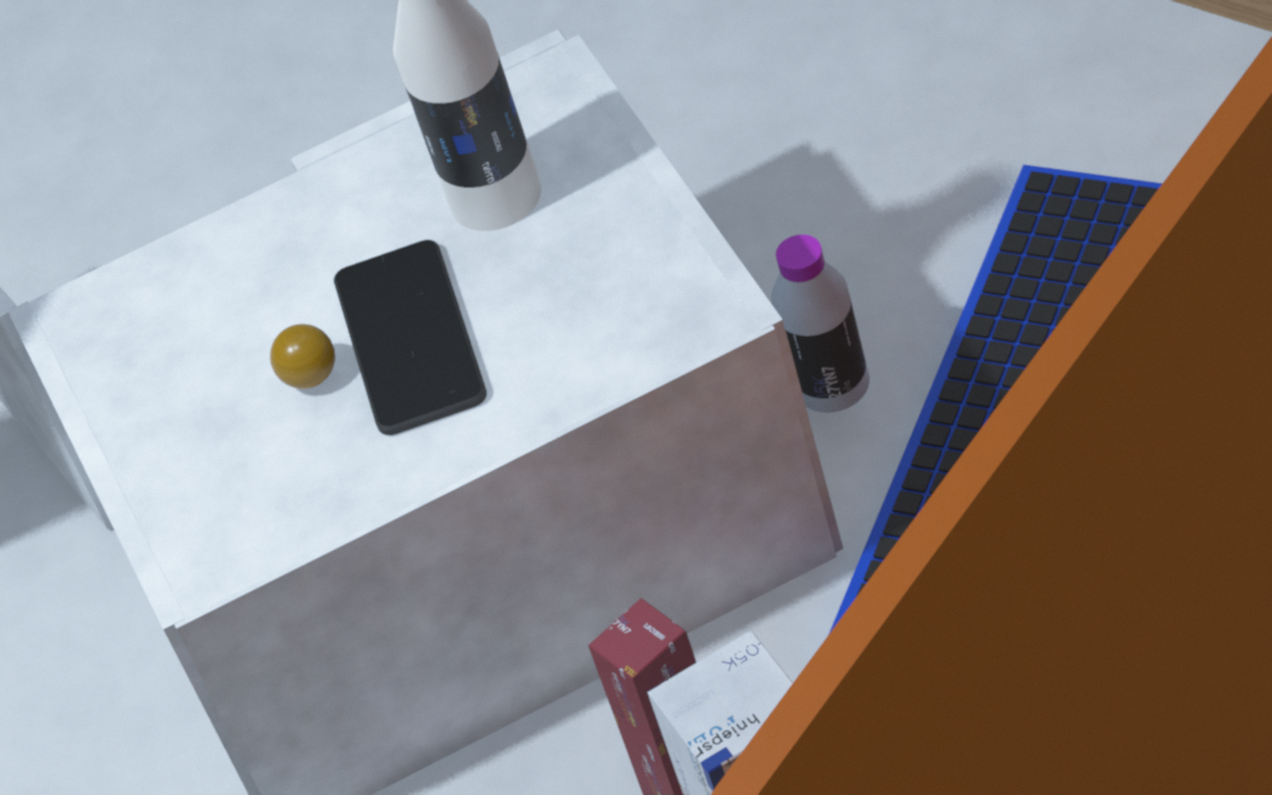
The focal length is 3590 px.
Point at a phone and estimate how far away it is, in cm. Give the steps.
Location: (409, 337)
Edges: (355, 355), (462, 319)
Span in the image = √((462 − 355)² + (355 − 319)²) = 113 px
True span ≈ 6.9 cm
Depth = focal length × true span / span in the image = 3590 × 6.9 / 113 = 219.2 cm
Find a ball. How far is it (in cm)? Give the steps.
Location: (302, 356)
Edges: (269, 356), (334, 356)
Span in the image = 334 − 269 = 65 px
True span ≈ 3.9 cm
Depth = focal length × true span / span in the image = 3590 × 3.9 / 65 = 215.4 cm
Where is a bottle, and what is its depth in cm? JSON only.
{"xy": [819, 326], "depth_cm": 232.4}
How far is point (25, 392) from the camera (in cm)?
239.6
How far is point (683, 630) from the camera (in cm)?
207.4
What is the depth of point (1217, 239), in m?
1.883
